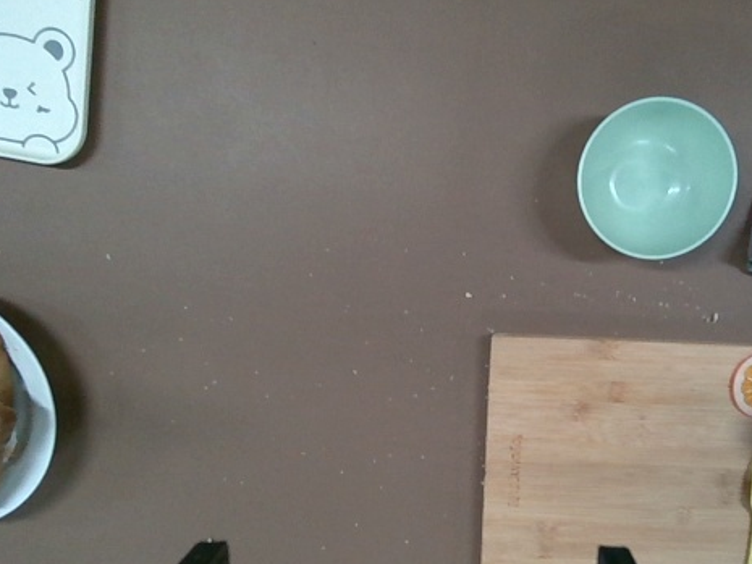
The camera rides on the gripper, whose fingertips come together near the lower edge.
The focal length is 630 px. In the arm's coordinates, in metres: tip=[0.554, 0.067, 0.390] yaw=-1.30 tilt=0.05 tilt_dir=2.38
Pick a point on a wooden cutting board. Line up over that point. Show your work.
Wooden cutting board: at (620, 443)
Where the gripper would land: (464, 337)
Error right in the picture ≈ 0.136 m
Error up in the picture ≈ -0.093 m
Picture right, in the arm's axes = (cos(yaw), sin(yaw)) = (cos(-1.30), sin(-1.30)) = (0.267, -0.964)
Picture up, in the arm's axes = (-sin(yaw), cos(yaw)) = (0.964, 0.267)
Move = error right × picture right + error up × picture up = 0.136 × (0.267, -0.964) + (-0.093) × (0.964, 0.267) = (-0.053, -0.156) m
Goal = tip + move = (0.554, 0.067) + (-0.053, -0.156) = (0.501, -0.089) m
Distance to move = √((-0.053)² + (-0.156)²) = 0.165 m
Lined up to begin with (within 0.02 m)? 0.165 ≥ 0.02, so no
